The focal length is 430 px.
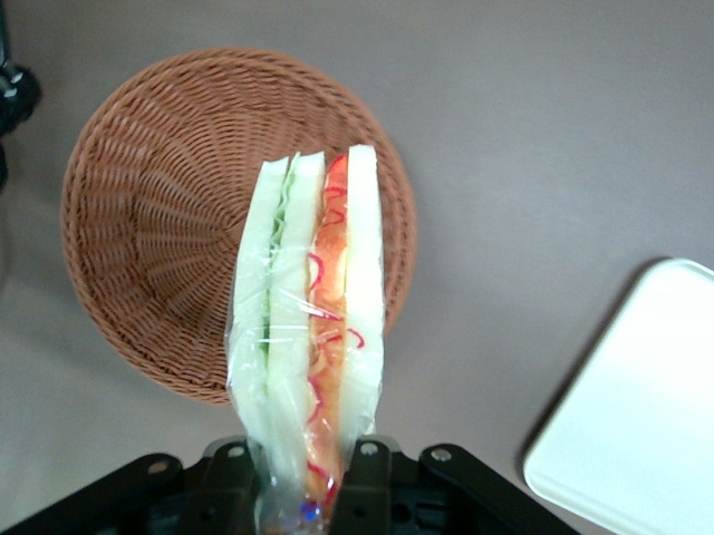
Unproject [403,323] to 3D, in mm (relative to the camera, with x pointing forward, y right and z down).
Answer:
(415, 41, 48)

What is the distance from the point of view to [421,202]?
392mm

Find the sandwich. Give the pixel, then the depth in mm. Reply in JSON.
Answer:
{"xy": [311, 336], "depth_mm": 131}

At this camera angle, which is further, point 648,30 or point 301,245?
point 648,30

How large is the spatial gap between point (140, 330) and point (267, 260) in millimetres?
295

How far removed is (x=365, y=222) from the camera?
0.510 ft

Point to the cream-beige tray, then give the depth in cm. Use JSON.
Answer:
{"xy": [636, 411], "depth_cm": 41.6}

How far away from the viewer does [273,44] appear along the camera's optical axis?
374mm

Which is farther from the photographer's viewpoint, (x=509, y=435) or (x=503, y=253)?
(x=509, y=435)

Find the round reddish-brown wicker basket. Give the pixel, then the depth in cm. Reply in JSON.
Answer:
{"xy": [156, 223], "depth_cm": 39.3}

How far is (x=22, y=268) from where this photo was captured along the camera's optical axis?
0.422m

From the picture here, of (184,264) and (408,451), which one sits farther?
(408,451)

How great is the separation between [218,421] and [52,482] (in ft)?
0.656

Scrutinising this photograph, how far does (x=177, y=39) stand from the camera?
1.236 ft

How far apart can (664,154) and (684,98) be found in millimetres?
47

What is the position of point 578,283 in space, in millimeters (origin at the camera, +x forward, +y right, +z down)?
(399, 202, 10)

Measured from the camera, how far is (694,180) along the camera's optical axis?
1.237ft

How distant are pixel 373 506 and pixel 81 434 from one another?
19.11 inches

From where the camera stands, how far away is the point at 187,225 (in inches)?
15.38

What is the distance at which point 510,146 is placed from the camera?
380 mm
